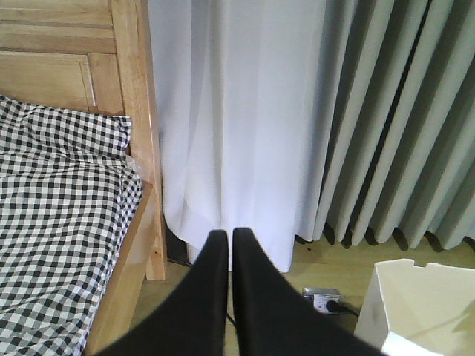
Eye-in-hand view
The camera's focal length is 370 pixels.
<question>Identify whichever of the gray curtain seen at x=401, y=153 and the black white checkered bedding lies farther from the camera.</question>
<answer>the gray curtain</answer>
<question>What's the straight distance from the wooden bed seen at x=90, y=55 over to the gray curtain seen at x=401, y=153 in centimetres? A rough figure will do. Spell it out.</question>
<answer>ninety-five centimetres</answer>
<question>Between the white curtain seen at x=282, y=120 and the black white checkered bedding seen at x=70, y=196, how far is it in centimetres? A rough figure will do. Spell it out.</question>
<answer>fifty-four centimetres</answer>
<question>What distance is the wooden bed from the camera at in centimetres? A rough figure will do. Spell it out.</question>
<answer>eighty-one centimetres</answer>
